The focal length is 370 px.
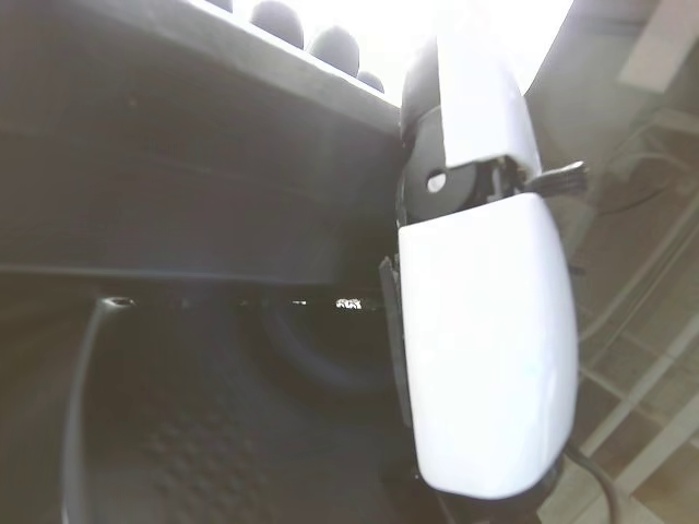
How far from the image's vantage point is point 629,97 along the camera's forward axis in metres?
1.62

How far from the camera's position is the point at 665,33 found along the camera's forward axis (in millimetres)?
1473

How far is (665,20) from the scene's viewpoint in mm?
1465

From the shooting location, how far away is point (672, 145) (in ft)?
5.52

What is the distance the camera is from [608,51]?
1.63 meters

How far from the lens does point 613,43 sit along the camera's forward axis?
5.304 feet
